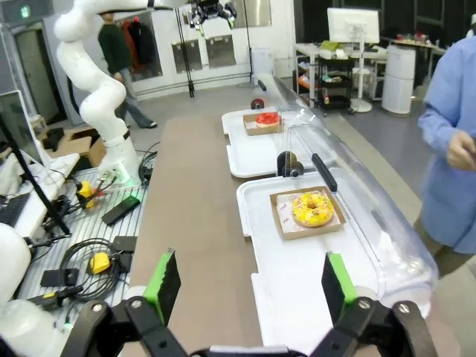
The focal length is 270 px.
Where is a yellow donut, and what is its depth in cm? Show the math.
Location: (313, 210)
Endpoints: (292, 210), (332, 210)
Apparent size = 332 - 292 = 40 px
Actual size: about 9.0 cm
Depth = focal length * actual size / apparent size = 270 * 9.0 / 40 = 60.8 cm
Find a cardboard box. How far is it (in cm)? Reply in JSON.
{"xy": [326, 228], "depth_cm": 54.8}
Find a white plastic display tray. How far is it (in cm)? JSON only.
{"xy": [251, 154], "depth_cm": 84.0}
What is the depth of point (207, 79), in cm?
400.4
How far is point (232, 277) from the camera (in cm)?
51.2
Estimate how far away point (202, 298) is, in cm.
47.8
